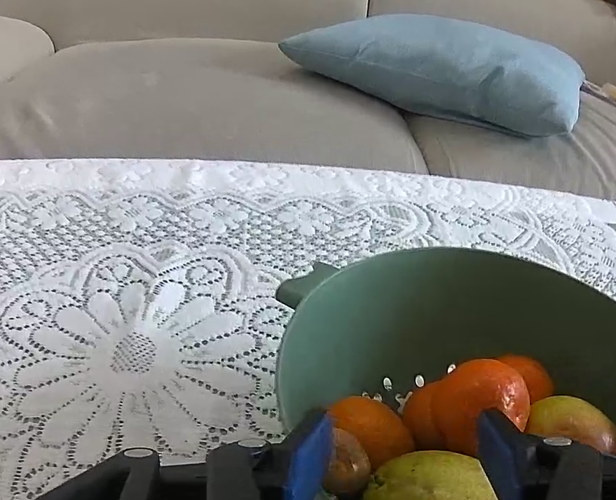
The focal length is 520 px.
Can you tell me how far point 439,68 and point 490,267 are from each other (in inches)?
19.94

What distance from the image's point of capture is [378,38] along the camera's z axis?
733mm

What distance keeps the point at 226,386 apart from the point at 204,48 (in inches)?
31.13

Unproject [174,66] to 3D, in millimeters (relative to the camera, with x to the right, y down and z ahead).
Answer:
(-223, -293, 790)

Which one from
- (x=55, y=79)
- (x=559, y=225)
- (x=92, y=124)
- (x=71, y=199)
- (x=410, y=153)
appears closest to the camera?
(x=71, y=199)

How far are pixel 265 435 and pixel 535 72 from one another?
2.083 ft

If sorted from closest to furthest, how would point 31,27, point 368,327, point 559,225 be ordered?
point 368,327, point 559,225, point 31,27

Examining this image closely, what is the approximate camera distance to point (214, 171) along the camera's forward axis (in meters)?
0.515

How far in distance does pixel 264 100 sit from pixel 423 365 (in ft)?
1.643

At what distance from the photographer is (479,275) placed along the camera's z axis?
272mm

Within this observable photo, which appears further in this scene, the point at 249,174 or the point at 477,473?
the point at 249,174

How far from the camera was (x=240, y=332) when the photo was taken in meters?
0.325

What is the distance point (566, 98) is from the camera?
2.138 ft

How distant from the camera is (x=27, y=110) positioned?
63.8 centimetres

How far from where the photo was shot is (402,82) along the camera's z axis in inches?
28.49

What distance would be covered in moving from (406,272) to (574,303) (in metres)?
0.096

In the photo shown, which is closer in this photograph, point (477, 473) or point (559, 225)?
point (477, 473)

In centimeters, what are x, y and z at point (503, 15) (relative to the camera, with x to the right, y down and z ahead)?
(46.2, -60.3, 115.5)

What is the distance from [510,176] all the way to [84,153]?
1.690ft

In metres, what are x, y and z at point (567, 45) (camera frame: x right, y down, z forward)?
(0.655, -0.558, 1.184)

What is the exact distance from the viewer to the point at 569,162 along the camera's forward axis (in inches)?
26.39

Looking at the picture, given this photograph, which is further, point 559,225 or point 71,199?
point 559,225

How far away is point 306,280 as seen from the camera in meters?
0.235
